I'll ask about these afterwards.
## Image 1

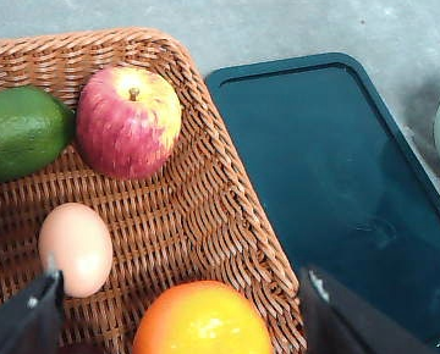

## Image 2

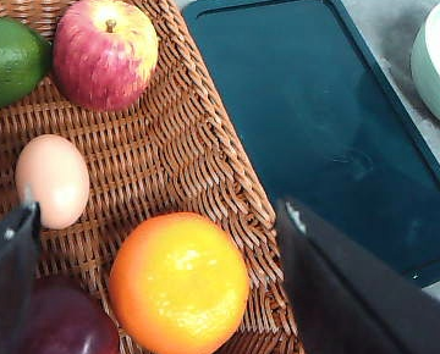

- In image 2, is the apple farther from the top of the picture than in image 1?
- No.
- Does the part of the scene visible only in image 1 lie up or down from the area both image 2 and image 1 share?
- Up.
